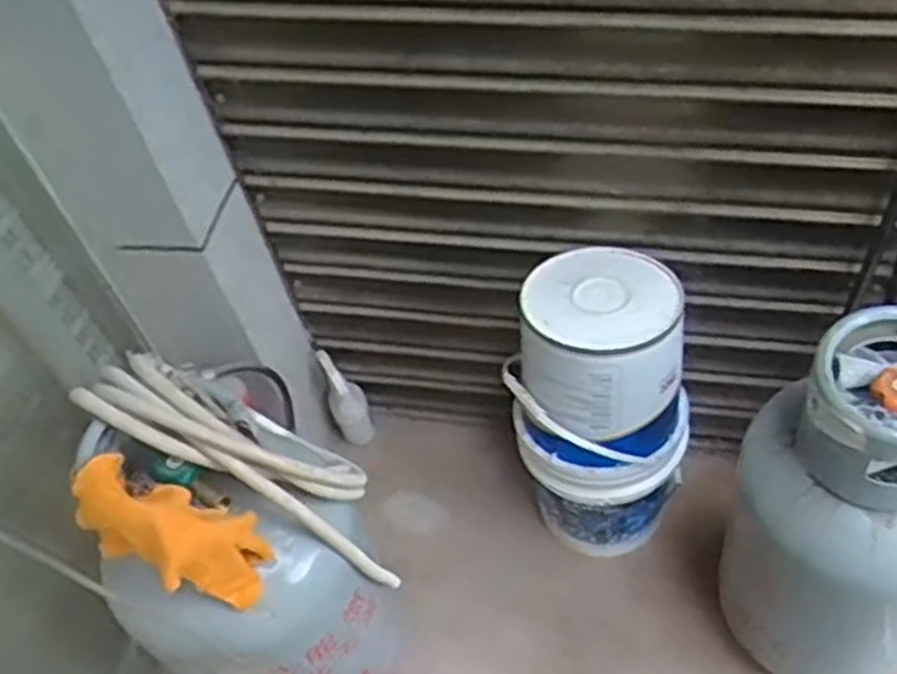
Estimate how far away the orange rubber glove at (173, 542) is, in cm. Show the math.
Endpoints: (71, 488), (261, 576)
Physical size ≈ 23.3 cm
Size in pixels = √((261 − 71)² + (576 − 488)²) = 209 px
Focal length ≈ 920 px
Depth = focal length × physical size / size in pixels = 920 × 23.3 / 209 = 102.6 cm
